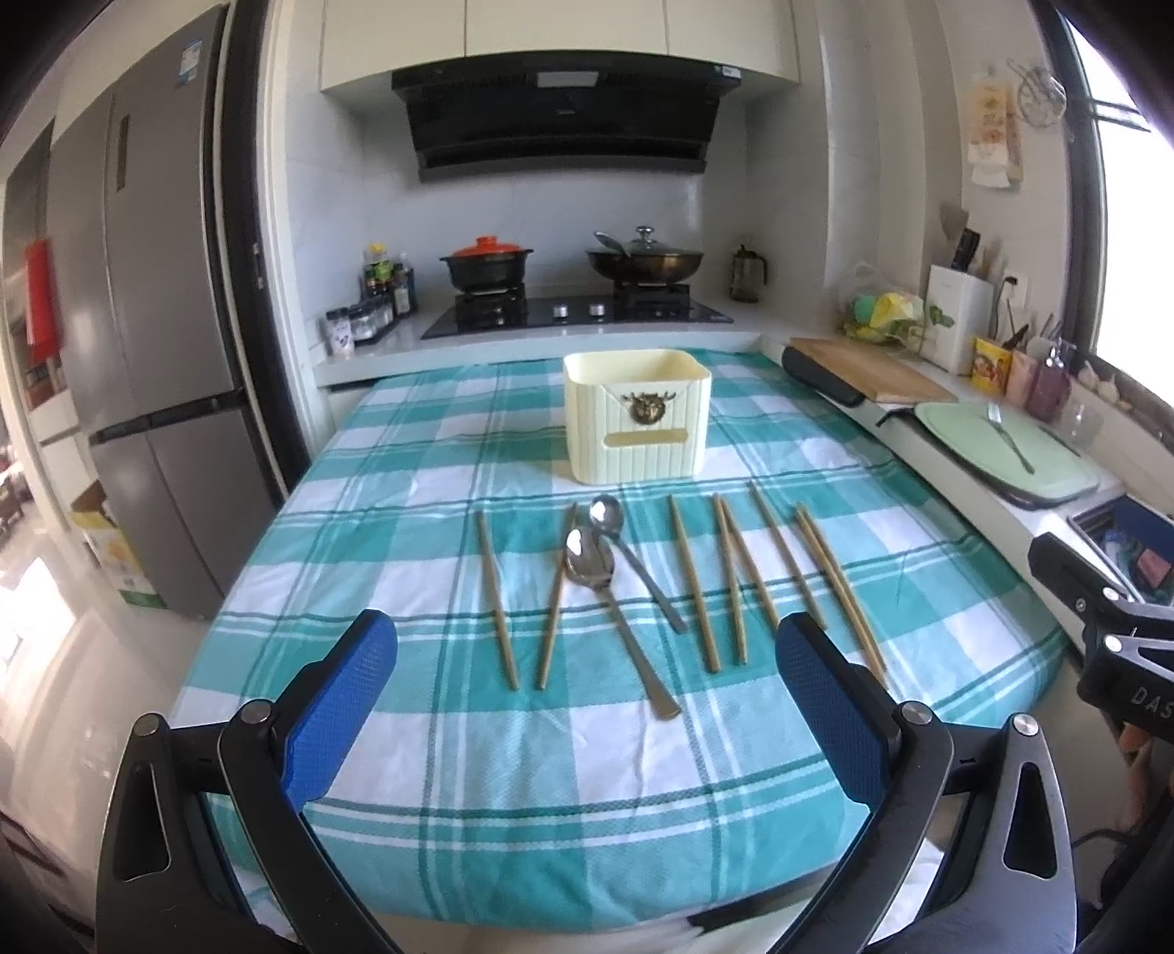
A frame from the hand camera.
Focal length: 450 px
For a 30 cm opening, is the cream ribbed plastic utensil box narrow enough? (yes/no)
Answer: yes
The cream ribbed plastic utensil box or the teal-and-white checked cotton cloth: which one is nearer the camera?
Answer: the teal-and-white checked cotton cloth
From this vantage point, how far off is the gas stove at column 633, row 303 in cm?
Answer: 111.5 cm
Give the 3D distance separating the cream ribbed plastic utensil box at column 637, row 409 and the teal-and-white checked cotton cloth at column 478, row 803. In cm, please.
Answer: 39.8 cm
